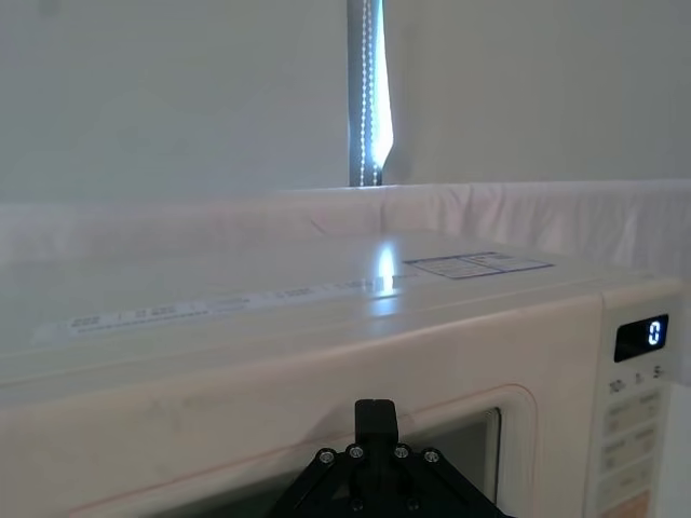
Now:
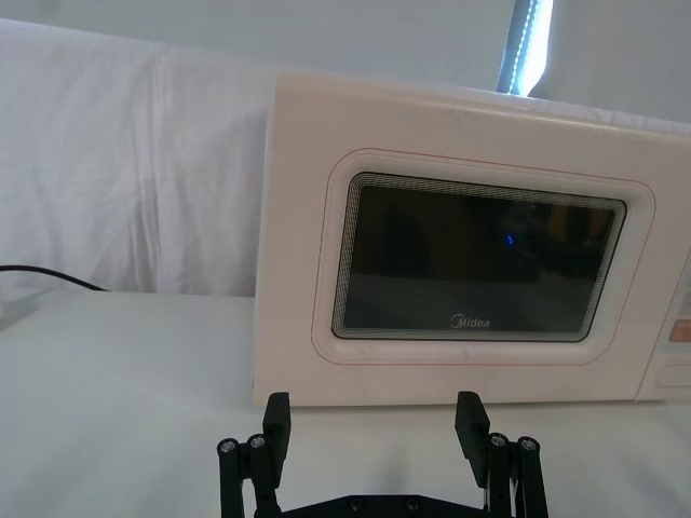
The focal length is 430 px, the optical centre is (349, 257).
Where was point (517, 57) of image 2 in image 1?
[363, 129]
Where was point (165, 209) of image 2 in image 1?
out of view
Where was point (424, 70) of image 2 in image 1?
[262, 159]
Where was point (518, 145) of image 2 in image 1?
[303, 411]
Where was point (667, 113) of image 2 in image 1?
[522, 163]
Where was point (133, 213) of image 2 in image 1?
out of view
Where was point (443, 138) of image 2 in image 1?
[148, 458]
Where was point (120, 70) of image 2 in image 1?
out of view
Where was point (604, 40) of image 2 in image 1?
[446, 101]
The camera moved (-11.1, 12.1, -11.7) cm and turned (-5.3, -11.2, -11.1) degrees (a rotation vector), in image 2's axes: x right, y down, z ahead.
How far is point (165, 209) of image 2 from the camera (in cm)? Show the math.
In image 1: out of view, so can't triangulate
Depth by eye ~ 57.6 cm
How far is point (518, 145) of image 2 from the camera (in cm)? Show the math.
In image 1: (303, 411)
Lens distortion: small
Corrected for the turn = (303, 411) rotated by (5.3, 11.2, 11.1) degrees = (363, 363)
Parallax in y = 363 - 145 = 218 px
Pixels from centre = 363 - 257 = 106 px
Depth = (focal length * move down - pixels from centre * move ahead) / parallax = (430 * 12.1 - 106 * (-11.7)) / 218 = (5203 - (-1240.2)) / 218 = 6443.2 / 218 = 29.6 cm
